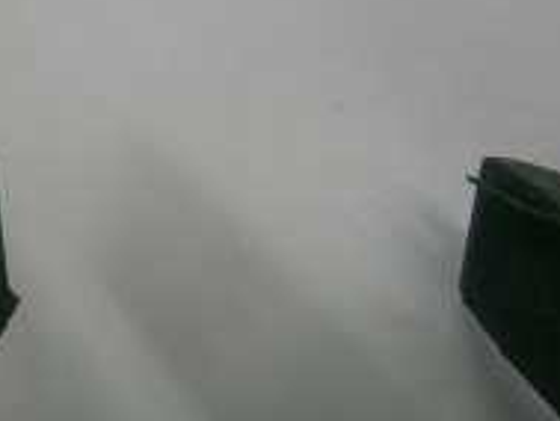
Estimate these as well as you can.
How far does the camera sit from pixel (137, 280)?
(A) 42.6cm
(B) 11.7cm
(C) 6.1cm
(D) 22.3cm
B
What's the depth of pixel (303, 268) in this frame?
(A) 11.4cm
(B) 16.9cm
A
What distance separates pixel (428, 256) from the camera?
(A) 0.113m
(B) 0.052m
A
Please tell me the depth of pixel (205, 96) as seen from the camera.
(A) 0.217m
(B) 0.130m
B
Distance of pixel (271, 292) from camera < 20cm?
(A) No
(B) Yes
B
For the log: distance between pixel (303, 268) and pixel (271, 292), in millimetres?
7mm
